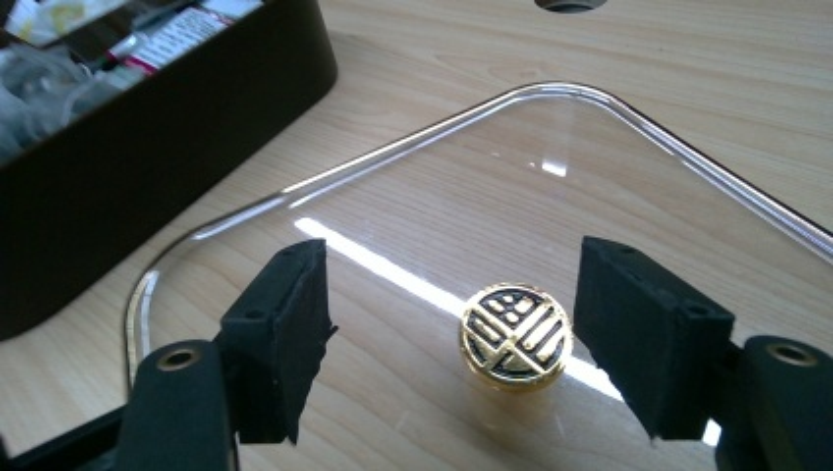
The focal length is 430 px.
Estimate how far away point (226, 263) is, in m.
0.195
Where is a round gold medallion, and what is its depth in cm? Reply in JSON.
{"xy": [515, 332], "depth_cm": 12.7}
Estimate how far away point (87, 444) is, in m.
0.059
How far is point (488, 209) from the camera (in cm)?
19.3
